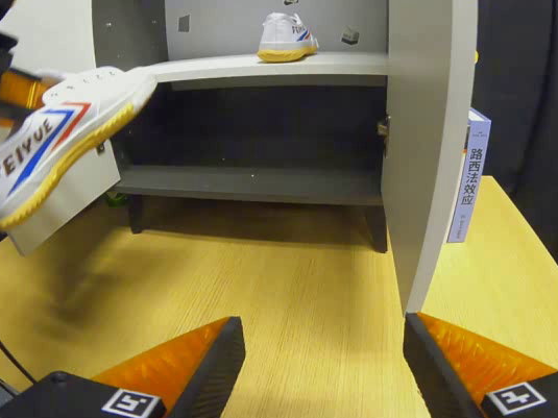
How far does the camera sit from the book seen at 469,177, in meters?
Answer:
0.473 meters.
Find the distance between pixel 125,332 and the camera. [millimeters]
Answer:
416 millimeters.
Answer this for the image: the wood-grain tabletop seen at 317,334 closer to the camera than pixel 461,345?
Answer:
No.
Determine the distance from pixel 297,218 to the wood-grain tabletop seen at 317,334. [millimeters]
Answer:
294 millimeters.
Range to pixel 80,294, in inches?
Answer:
18.9 inches.
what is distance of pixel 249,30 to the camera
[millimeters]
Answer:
607 millimeters.
